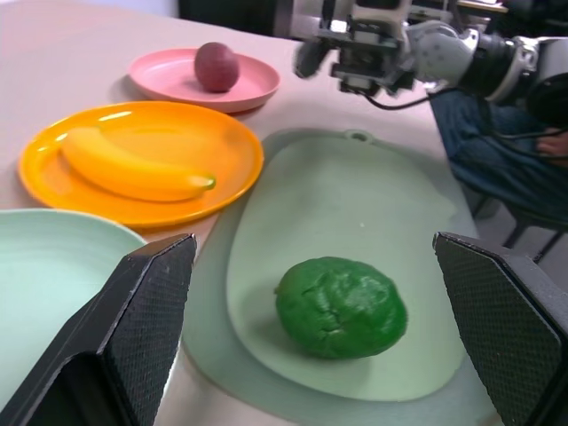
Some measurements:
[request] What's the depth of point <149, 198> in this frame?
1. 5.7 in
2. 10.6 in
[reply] 2
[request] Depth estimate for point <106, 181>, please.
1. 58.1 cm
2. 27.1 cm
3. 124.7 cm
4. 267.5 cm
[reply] 2
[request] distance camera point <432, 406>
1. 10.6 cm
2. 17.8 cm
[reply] 2
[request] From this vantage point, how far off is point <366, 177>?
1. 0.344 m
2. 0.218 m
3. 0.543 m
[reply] 1
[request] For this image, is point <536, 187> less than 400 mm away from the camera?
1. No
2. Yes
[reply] 1
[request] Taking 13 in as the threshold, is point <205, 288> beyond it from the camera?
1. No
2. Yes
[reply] 1
